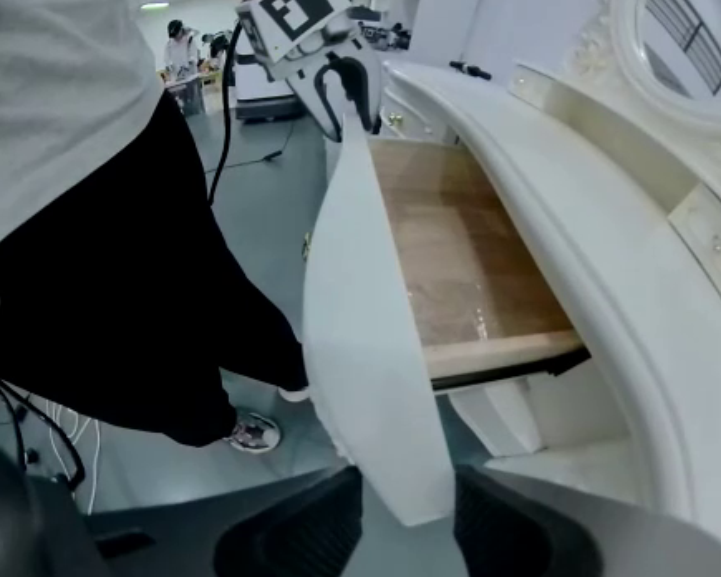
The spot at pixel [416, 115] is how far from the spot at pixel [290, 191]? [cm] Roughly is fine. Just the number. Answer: 125
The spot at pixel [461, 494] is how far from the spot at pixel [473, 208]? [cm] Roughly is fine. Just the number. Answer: 38
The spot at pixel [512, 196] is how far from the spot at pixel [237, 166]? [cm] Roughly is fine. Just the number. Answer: 203
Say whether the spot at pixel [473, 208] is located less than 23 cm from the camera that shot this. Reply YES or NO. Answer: NO
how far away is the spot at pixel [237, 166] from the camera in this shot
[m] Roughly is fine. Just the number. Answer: 1.74
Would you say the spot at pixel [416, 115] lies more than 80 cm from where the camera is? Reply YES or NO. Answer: NO
